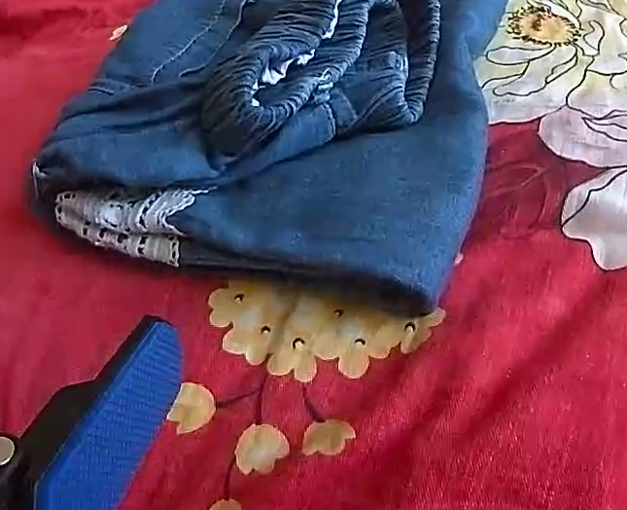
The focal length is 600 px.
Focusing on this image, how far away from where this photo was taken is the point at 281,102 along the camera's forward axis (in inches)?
8.20

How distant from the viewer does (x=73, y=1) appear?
471mm

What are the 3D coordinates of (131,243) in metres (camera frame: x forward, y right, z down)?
(0.233, -0.073, -0.003)

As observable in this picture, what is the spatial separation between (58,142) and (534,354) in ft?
0.630

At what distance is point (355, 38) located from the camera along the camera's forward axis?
23.4cm

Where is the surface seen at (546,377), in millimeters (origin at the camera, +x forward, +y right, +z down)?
(164, 67, 38)

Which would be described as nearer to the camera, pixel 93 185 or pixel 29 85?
pixel 93 185

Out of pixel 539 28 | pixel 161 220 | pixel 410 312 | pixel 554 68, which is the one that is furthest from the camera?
pixel 539 28

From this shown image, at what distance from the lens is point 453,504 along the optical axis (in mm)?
152

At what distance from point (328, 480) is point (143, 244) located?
117 mm

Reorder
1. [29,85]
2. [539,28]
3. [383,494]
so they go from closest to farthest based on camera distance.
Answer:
1. [383,494]
2. [539,28]
3. [29,85]

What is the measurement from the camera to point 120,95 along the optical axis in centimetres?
23.4

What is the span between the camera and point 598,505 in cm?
13.8

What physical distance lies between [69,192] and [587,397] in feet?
0.685

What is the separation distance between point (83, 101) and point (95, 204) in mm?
50

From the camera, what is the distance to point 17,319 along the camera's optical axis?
0.816 ft

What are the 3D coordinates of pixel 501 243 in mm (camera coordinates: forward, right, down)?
(200, 65, -3)

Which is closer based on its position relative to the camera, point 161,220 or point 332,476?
point 332,476

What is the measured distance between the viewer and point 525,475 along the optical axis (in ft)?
0.490

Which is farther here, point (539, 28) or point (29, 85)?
point (29, 85)

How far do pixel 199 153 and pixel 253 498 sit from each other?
0.404 feet

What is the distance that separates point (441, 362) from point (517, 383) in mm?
25

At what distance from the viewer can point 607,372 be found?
158 millimetres
